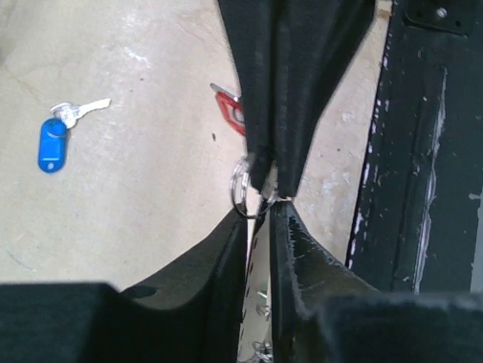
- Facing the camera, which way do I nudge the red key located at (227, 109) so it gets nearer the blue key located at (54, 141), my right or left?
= right
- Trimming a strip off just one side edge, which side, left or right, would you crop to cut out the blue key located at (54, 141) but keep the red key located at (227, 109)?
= left
